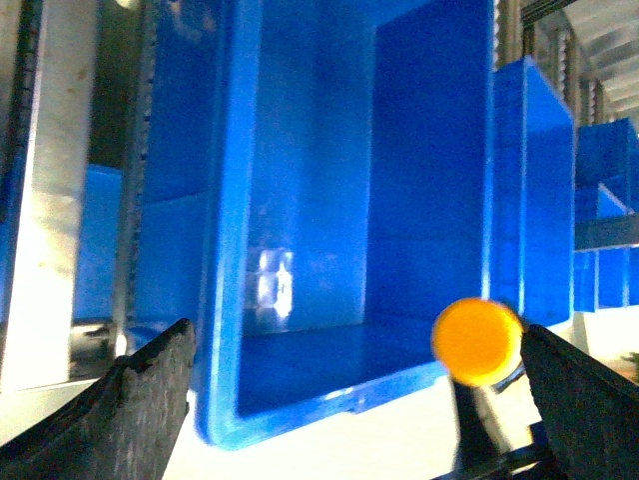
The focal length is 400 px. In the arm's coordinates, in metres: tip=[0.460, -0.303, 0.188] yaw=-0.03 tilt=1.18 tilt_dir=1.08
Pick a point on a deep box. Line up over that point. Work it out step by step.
Deep box: at (299, 199)
Where the gripper would land: (39, 387)
Error right in the picture ≈ 0.196 m
Error up in the picture ≈ 0.224 m
Picture right, in the arm's axes = (cos(yaw), sin(yaw)) = (cos(-0.03), sin(-0.03)) = (1.000, -0.030)
Picture up, in the arm's axes = (-sin(yaw), cos(yaw)) = (0.030, 1.000)
Move = error right × picture right + error up × picture up = 0.196 × (1.000, -0.030) + 0.224 × (0.030, 1.000) = (0.203, 0.218) m
Goal = tip + move = (0.460, -0.303) + (0.203, 0.218) = (0.663, -0.085) m
Length of the move = √(0.203² + 0.218²) = 0.298 m
Lined up before moving (within 0.02 m)? 0.298 ≥ 0.02, so no
